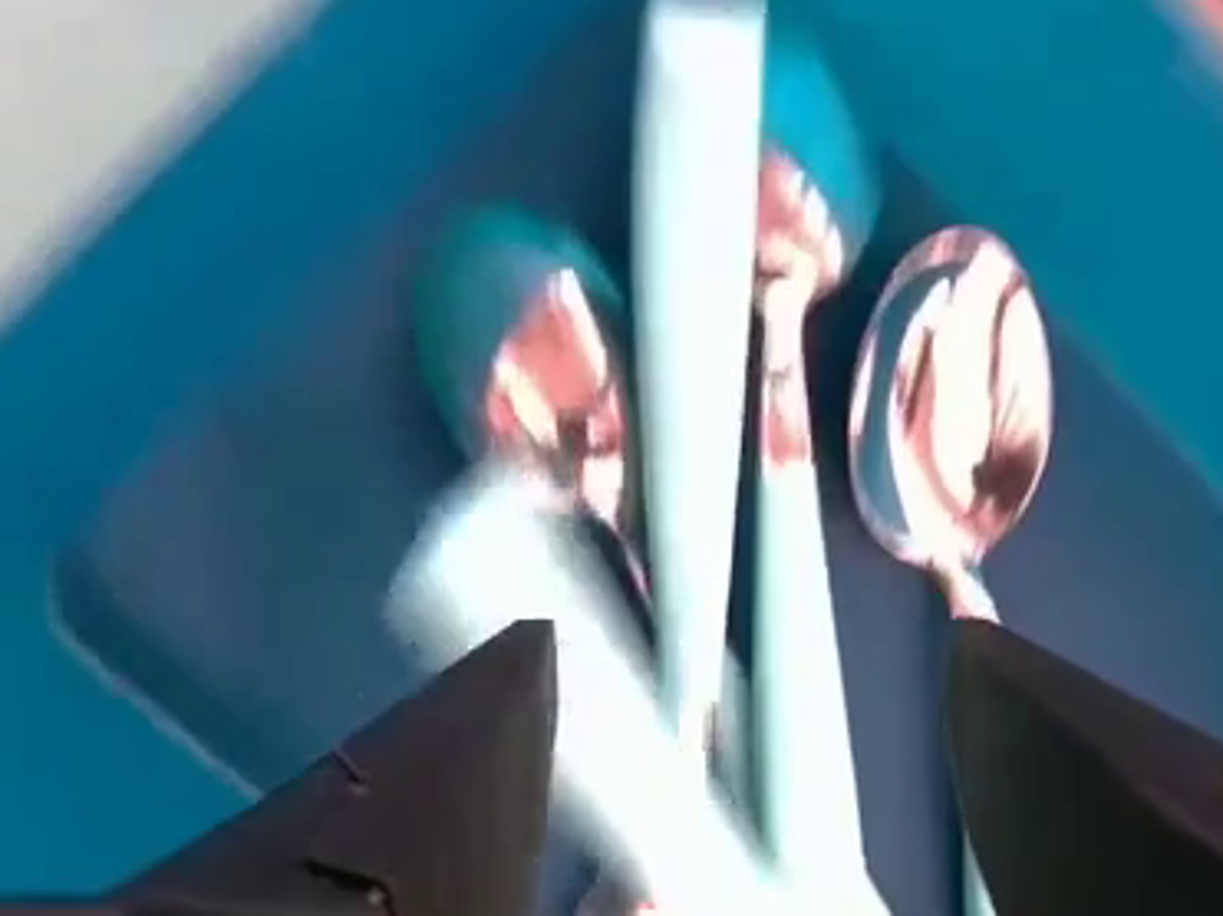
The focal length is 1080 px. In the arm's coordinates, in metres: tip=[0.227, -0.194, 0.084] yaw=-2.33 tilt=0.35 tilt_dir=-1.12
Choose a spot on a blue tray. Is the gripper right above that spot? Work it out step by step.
Blue tray: at (24, 535)
Spot straight below the gripper: (691, 606)
Gap right in the picture: about -0.109 m
Gap up in the picture: about 0.010 m
Picture right, in the arm's axes = (cos(yaw), sin(yaw)) = (cos(-2.33), sin(-2.33)) = (-0.688, -0.725)
Picture up, in the arm's axes = (-sin(yaw), cos(yaw)) = (0.725, -0.688)
Move = gap right * picture right + gap up * picture up = -0.109 * (-0.688, -0.725) + 0.010 * (0.725, -0.688) = (0.082, 0.072) m
Target = tip + move = (0.227, -0.194) + (0.082, 0.072) = (0.309, -0.122) m
Distance to move = sqrt(0.082^2 + 0.072^2) = 0.109 m
Lined up (within 0.02 m)? 0.109 >= 0.02, so no
